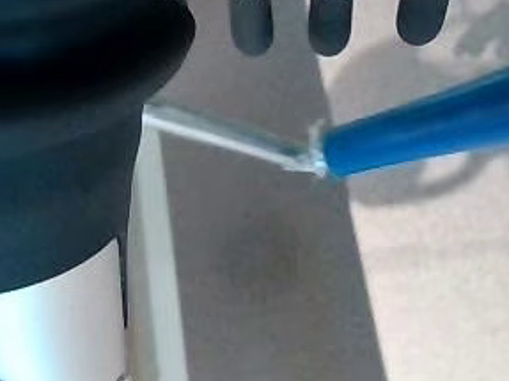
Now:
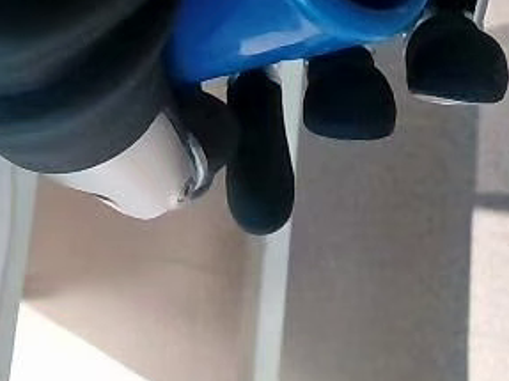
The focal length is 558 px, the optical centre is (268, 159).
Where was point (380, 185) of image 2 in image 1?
[269, 268]
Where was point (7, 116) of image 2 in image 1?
on the gripper
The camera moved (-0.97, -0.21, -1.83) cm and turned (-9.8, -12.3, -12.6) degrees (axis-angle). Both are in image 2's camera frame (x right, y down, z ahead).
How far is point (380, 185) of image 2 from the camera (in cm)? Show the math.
In image 1: (269, 268)
Lens distortion: small
With the camera's turn undone = (269, 268) rotated by (9.8, 12.3, 12.6) degrees = (375, 184)
Shift in x = 375 - 380 = -5 px, too small to triangulate
Depth by eye: about 72.7 cm
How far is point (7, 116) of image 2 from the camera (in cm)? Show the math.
In image 1: it moves with the camera, so can't triangulate
Depth by eye: about 7.1 cm
